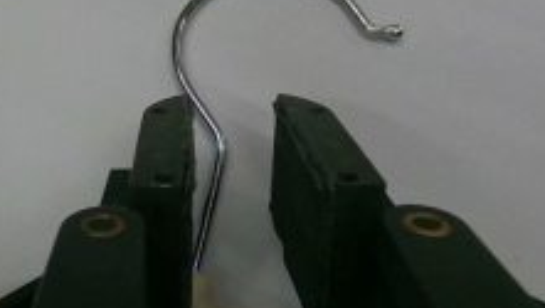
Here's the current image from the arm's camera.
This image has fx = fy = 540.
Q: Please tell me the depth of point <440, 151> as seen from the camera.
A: Around 119 mm.
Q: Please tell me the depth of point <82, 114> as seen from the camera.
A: Around 114 mm.
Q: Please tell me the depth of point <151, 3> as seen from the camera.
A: Around 127 mm.
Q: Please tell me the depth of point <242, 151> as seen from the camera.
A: Around 115 mm.
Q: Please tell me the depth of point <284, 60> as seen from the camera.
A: Around 124 mm.
